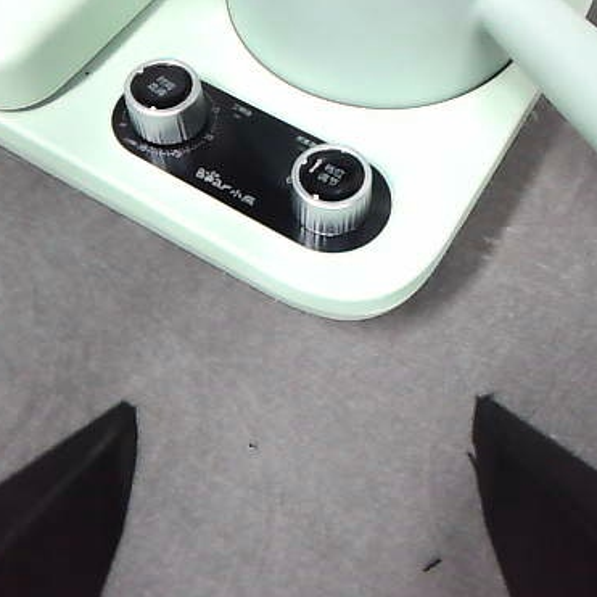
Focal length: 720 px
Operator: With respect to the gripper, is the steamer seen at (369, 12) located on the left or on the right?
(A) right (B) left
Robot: A
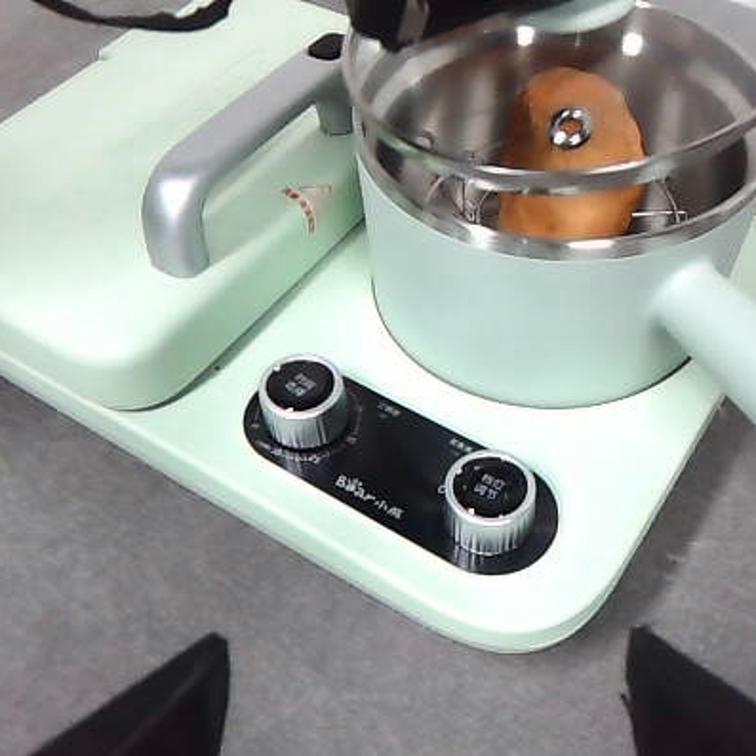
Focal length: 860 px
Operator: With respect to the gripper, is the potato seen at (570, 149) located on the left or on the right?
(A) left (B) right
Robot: B
